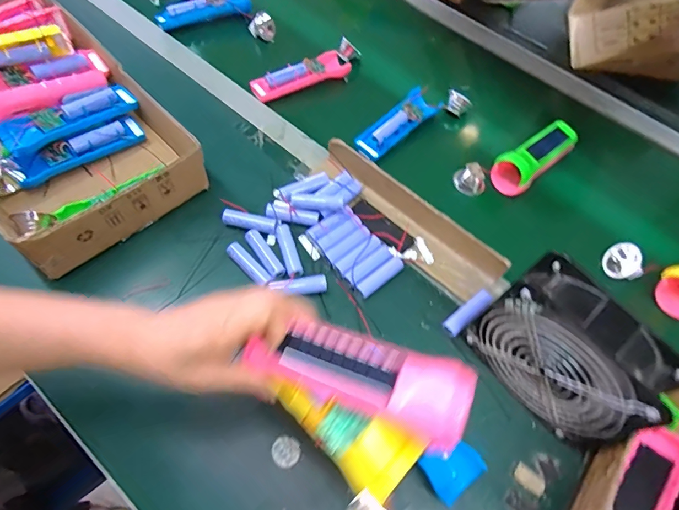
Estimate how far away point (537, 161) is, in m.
0.59
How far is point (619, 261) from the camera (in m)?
0.52
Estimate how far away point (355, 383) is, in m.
0.27
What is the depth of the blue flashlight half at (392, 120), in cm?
61.9
